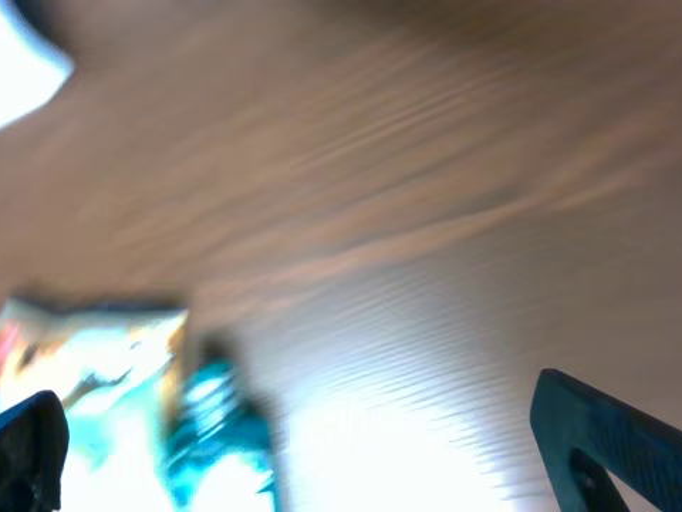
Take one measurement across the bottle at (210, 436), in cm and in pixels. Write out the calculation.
Actual span: about 6.4 cm
Edges: (171, 436), (269, 436)
Span in pixels = 269 - 171 = 98 px
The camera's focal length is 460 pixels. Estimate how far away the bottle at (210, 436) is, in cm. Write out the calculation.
Depth = focal length * actual span / span in pixels = 460 * 6.4 / 98 = 30.0 cm
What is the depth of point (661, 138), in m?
0.260
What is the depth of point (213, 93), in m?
0.302
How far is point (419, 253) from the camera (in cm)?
29.0
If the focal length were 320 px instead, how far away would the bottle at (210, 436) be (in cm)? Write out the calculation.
Depth = focal length * actual span / span in pixels = 320 * 6.4 / 98 = 20.9 cm
